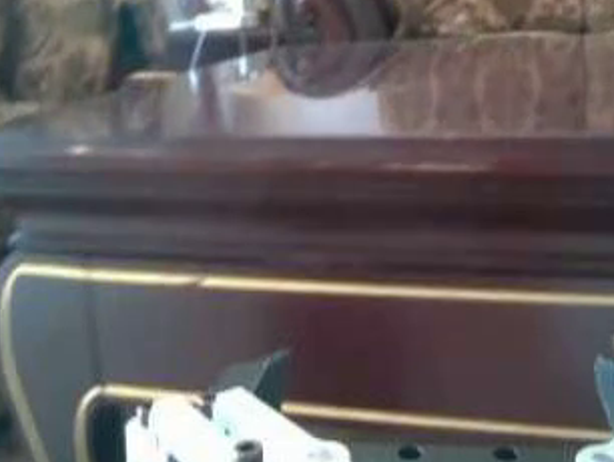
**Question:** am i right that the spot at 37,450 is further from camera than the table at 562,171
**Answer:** Yes

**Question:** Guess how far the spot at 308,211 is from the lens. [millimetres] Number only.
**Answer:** 573

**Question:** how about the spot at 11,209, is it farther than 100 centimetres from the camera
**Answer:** No

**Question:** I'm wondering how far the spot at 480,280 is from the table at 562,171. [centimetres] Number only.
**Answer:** 11.0

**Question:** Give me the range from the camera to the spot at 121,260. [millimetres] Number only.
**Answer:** 683

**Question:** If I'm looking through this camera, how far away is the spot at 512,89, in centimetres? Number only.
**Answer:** 66.5

